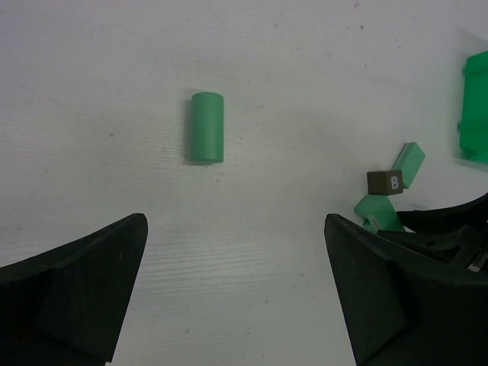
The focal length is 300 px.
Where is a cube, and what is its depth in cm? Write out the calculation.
Location: (386, 182)
Edge pixels: (384, 171), (386, 195)
Size in pixels = √((386 - 384)² + (195 - 171)²) = 24 px
Actual size ≈ 2.8 cm
Distance from the camera = focal length × actual size / size in pixels = 300 × 2.8 / 24 = 35.0 cm
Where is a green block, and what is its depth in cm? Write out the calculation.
Location: (409, 162)
Edge pixels: (397, 158), (418, 169)
Size in pixels = √((418 - 397)² + (169 - 158)²) = 24 px
Actual size ≈ 3.3 cm
Distance from the camera = focal length × actual size / size in pixels = 300 × 3.3 / 24 = 41.2 cm
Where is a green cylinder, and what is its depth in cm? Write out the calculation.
Location: (207, 104)
Edge pixels: (207, 163), (208, 92)
Size in pixels = √((208 - 207)² + (163 - 92)²) = 71 px
Actual size ≈ 6.1 cm
Distance from the camera = focal length × actual size / size in pixels = 300 × 6.1 / 71 = 25.8 cm
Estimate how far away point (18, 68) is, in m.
0.216
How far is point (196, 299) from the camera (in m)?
0.274
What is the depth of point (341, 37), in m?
0.351
